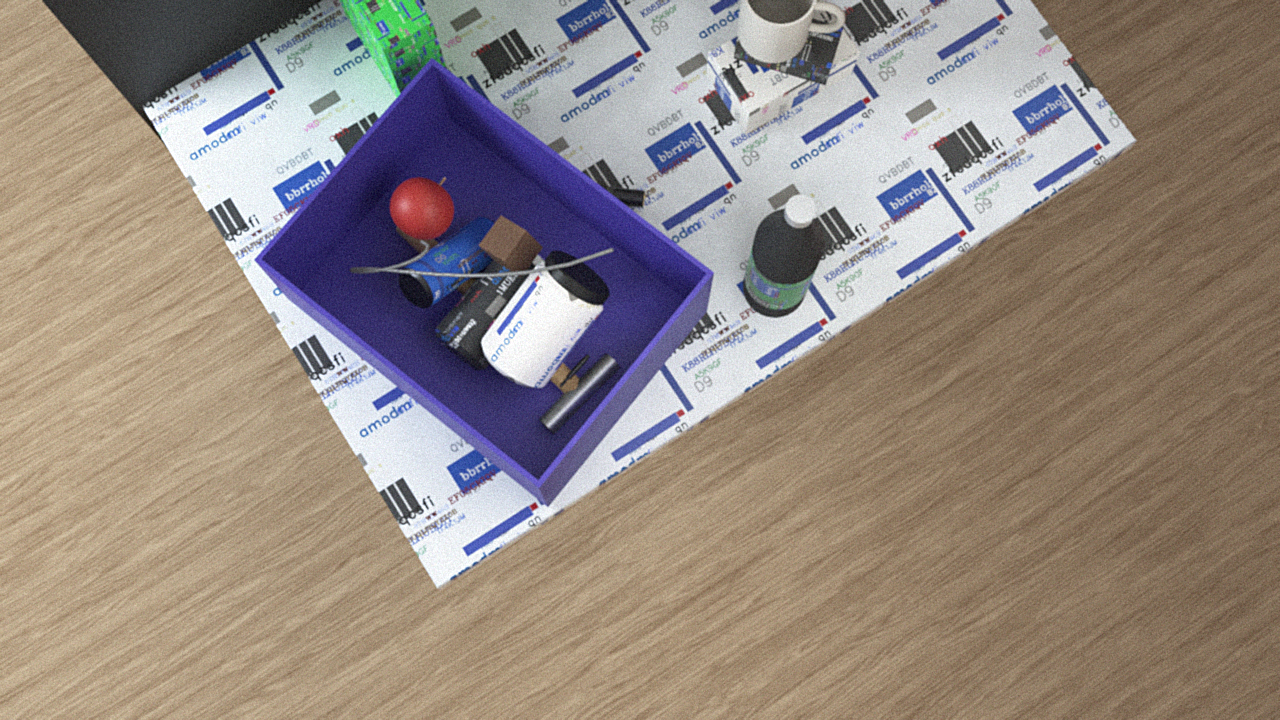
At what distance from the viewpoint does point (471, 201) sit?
185.3cm

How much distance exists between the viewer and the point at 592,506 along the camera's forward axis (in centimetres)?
259.5

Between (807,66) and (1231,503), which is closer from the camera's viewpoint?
(807,66)

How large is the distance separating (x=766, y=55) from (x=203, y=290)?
4.320 ft

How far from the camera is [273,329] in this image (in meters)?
2.660

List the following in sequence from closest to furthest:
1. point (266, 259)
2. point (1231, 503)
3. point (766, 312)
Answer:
point (266, 259) < point (766, 312) < point (1231, 503)

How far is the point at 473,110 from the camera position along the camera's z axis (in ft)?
5.772

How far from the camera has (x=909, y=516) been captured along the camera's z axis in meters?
2.593

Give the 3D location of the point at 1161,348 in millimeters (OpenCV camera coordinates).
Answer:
(904, -20, 2657)

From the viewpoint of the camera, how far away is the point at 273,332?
2.659m

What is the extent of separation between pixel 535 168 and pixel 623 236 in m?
0.131

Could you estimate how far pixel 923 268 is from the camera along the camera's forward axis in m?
1.839

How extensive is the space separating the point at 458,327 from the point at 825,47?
53.1 centimetres

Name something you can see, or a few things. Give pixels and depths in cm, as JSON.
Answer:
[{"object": "cube", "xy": [510, 245], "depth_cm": 171.8}, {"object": "can", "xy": [447, 260], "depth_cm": 174.6}]

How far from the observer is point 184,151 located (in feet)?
6.130

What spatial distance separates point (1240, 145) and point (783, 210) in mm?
1445

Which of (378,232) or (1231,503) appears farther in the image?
(1231,503)

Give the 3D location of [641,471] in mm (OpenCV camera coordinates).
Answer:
(3, 190, 2608)
